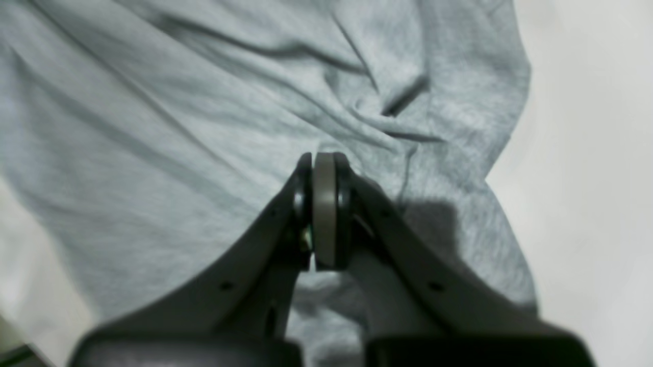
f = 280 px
For this photo, is pixel x=559, y=131 or pixel x=392, y=280 closer to the camera?
pixel x=392, y=280
closer to camera: pixel x=33, y=298 or pixel x=474, y=82?
pixel x=474, y=82
Assess if pixel x=243, y=276 is at a larger distance from the camera than pixel x=625, y=217. Write 1 for yes and 0 for no.
0
Kindly provide the distance between pixel x=472, y=121 and pixel x=33, y=298. (Unit: cm) No need to be exact.
about 38 cm
I'd like the distance from the camera to pixel x=472, y=121. (Unit: cm) No need to be exact.
about 17 cm
Could you work out the distance between pixel x=559, y=131 and pixel x=625, y=217? (Unit: cm) No need to be exact.
about 7 cm
